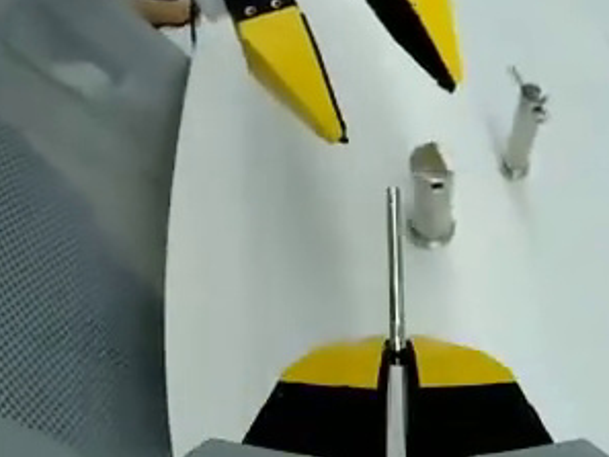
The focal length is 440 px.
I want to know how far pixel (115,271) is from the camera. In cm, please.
25.8
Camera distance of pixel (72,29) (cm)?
25.4
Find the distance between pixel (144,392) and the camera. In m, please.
0.245
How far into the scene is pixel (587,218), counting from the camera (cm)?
20.1
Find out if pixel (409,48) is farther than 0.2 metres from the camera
Nope.
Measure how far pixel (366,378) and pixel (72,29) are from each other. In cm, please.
29.5
